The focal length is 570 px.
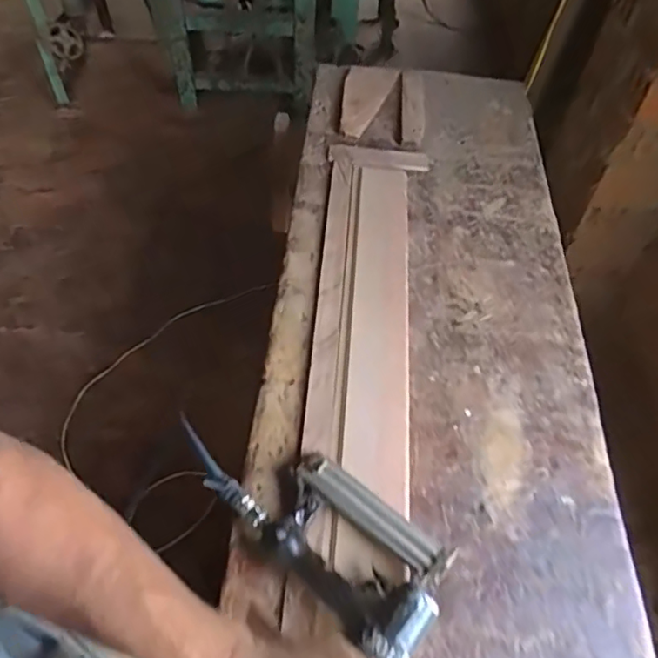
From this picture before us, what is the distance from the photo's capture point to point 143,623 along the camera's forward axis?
0.345 m

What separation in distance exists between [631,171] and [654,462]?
29.26 inches

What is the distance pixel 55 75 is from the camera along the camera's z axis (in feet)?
7.172

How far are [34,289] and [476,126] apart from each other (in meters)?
1.359

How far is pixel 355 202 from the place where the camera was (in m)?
1.022

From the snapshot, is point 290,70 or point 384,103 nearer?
point 384,103

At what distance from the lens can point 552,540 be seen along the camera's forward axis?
2.297 ft

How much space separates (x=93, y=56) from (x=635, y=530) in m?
2.526

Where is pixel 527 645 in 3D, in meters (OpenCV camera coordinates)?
(0.214, 0.342, 0.614)

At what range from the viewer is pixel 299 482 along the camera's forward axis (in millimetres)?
681

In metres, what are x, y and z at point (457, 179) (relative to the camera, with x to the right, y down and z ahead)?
(0.249, -0.289, 1.100)

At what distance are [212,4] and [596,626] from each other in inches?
94.35

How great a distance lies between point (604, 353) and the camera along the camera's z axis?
1.651m

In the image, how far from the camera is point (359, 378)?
0.822 m

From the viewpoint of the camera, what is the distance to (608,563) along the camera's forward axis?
684 millimetres

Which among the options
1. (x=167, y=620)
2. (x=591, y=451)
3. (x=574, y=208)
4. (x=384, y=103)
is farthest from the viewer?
(x=574, y=208)

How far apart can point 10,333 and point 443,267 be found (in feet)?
4.511

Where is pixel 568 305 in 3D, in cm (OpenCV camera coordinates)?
(39.0, -3.7, 92.2)

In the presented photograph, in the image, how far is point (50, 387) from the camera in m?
1.634

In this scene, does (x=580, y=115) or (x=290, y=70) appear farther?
(x=290, y=70)

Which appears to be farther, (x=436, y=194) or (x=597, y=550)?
(x=436, y=194)

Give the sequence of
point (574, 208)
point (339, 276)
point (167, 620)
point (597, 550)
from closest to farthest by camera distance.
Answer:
point (167, 620), point (597, 550), point (339, 276), point (574, 208)

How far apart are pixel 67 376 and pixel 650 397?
1613 mm
